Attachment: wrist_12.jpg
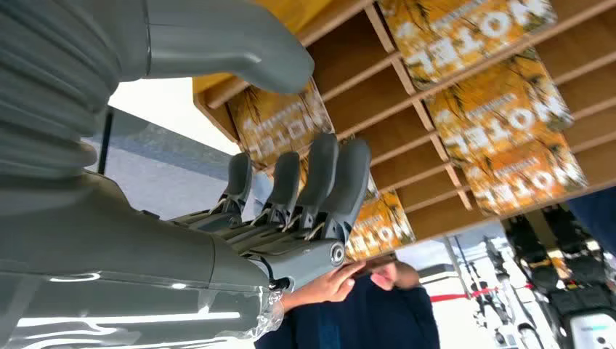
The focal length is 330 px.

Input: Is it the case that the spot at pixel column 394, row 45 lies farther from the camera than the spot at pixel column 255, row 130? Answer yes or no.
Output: no
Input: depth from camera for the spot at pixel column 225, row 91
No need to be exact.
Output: 17 centimetres
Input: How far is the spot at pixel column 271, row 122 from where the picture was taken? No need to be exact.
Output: 18 centimetres
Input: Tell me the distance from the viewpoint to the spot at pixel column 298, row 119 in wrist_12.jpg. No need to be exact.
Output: 17 centimetres
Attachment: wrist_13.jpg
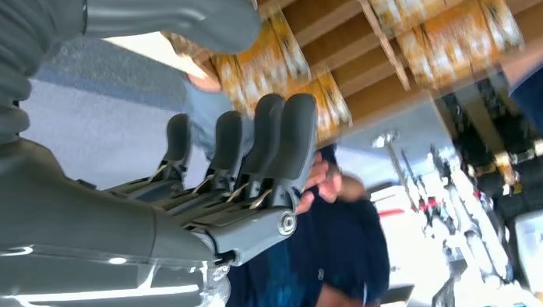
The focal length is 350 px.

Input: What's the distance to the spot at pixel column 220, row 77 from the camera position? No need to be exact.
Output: 21 centimetres
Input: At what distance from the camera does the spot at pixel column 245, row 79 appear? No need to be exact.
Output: 20 centimetres
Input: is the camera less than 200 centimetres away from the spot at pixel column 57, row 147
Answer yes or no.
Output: yes
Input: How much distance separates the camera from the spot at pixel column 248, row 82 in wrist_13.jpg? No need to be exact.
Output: 20 centimetres
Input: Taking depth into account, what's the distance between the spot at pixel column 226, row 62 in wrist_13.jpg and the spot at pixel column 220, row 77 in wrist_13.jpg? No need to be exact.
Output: 1 centimetre
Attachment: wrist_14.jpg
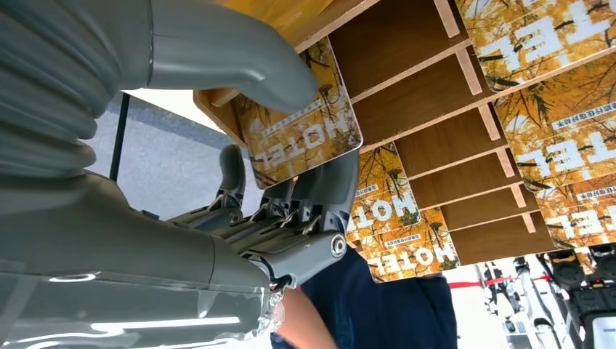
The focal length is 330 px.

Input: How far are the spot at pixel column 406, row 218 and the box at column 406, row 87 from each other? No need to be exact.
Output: 6 centimetres
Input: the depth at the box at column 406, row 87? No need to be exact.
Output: 13 centimetres
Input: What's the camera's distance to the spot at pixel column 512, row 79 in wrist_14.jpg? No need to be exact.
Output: 11 centimetres
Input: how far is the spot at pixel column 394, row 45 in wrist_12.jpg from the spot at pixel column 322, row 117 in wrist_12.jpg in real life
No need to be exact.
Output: 5 centimetres
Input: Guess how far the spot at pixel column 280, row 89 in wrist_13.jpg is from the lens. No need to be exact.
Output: 20 centimetres
